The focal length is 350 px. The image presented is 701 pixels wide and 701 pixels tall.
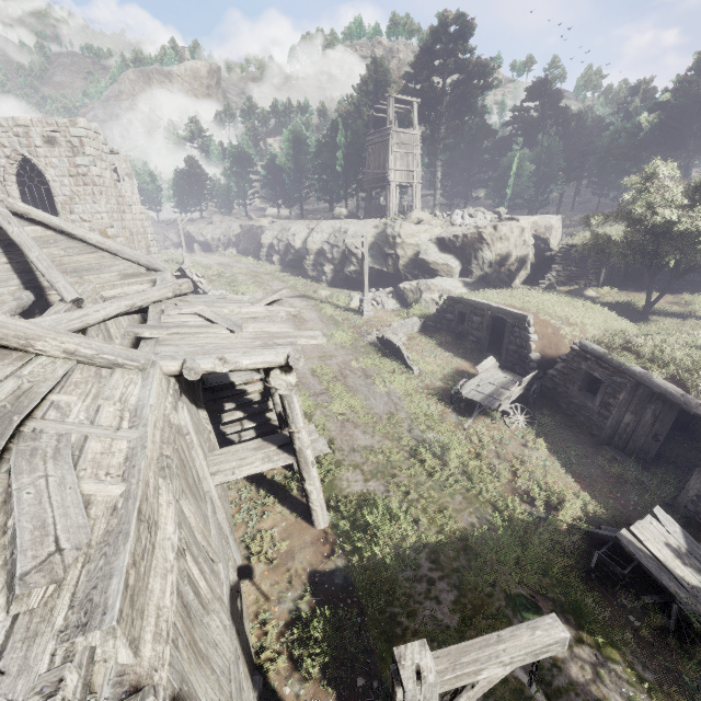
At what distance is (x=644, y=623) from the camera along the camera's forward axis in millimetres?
7125

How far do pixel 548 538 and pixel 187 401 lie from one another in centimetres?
923

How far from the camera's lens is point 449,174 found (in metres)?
41.7

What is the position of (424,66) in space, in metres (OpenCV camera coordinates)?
(6.57, -25.25, 31.14)

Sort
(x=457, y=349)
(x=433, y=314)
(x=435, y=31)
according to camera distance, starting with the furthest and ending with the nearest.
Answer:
(x=435, y=31)
(x=433, y=314)
(x=457, y=349)

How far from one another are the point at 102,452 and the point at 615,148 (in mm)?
40959

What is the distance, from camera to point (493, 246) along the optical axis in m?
21.9

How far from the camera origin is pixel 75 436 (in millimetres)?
3801

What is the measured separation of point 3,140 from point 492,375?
24.3 m

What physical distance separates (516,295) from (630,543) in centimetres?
1199

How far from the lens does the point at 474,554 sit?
8266 mm

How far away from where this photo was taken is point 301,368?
51.8 feet

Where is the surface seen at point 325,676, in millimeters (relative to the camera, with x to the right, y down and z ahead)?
(-446, 5894, 6340)

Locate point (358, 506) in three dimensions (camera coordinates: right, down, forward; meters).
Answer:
(0.22, 4.18, 9.39)

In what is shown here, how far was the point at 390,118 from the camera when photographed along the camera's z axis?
90.0 feet

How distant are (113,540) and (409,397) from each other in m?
11.7

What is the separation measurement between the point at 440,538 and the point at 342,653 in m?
3.28

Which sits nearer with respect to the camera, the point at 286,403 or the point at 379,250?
the point at 286,403

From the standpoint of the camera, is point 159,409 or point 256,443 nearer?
point 159,409

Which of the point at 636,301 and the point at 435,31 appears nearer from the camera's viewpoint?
the point at 636,301

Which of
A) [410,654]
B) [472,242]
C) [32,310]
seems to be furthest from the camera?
[472,242]

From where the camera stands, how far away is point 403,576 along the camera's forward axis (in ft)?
25.5

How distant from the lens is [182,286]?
31.7ft
